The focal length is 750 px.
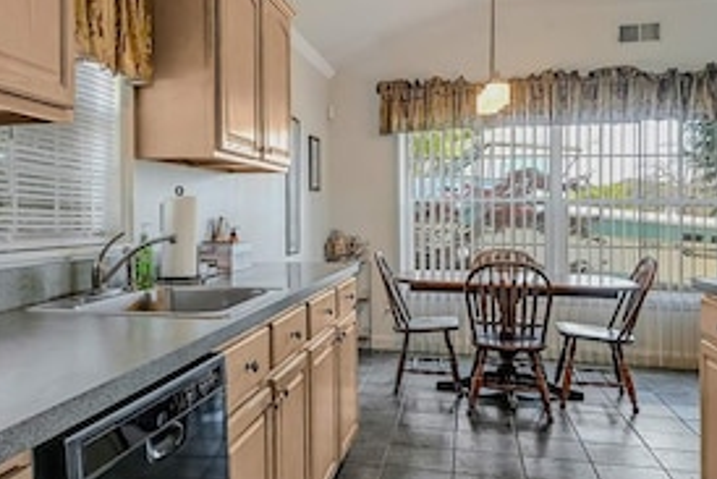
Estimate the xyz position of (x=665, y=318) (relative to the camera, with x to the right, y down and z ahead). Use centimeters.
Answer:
(226, 61, 609)

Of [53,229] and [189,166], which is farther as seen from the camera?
[189,166]

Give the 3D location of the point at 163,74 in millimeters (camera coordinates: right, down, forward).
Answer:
(-699, -580, 2603)

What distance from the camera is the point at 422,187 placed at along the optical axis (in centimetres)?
654

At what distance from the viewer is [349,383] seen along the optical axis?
3.29 metres

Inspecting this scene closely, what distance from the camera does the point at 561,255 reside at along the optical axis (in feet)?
20.7

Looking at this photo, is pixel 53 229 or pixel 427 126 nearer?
pixel 53 229

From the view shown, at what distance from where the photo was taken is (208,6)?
258 centimetres

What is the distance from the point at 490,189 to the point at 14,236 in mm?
4872

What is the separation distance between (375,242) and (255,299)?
4437 millimetres

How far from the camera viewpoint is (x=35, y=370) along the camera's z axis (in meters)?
1.12

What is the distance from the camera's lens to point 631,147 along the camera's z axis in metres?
6.23

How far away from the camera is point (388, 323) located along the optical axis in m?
6.53

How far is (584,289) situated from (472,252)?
5.97ft

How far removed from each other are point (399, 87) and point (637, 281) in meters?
2.56

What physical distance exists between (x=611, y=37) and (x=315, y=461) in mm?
4772

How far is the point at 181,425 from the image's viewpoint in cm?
130

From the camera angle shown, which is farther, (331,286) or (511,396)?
(511,396)

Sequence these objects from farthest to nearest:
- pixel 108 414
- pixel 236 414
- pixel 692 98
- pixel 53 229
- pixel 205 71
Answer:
1. pixel 692 98
2. pixel 205 71
3. pixel 53 229
4. pixel 236 414
5. pixel 108 414

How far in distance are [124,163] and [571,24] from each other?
4564 millimetres

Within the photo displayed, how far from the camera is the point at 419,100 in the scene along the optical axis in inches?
250

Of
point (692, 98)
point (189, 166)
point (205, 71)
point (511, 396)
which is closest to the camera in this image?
point (205, 71)

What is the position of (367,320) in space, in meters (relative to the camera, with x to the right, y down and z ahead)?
(0.04, 0.71, 6.53)
